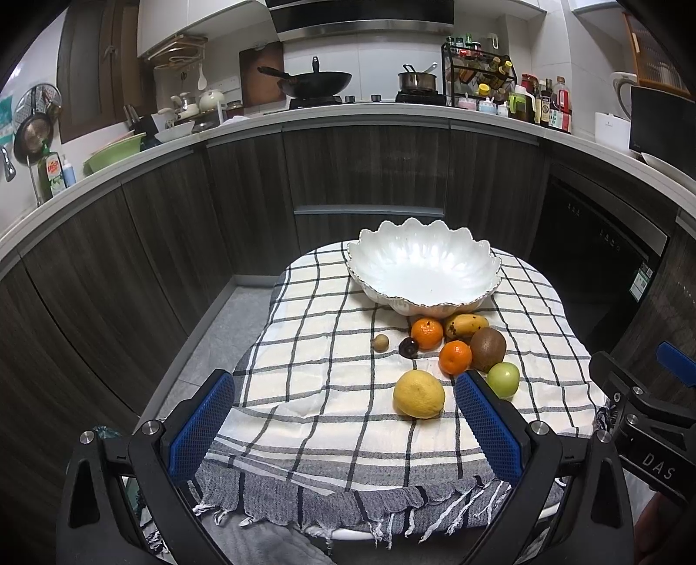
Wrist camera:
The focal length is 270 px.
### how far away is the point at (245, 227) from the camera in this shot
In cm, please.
112.5

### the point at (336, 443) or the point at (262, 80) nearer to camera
point at (336, 443)

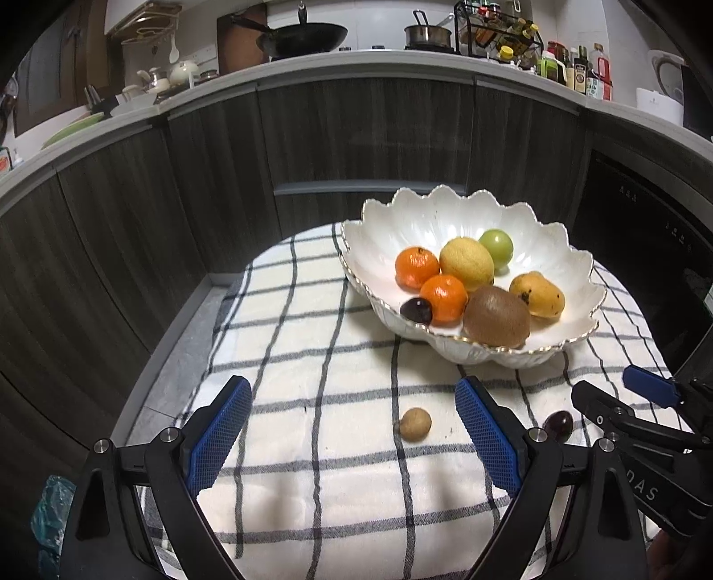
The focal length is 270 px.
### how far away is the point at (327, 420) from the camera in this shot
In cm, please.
19.5

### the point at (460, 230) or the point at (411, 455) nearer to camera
point at (411, 455)

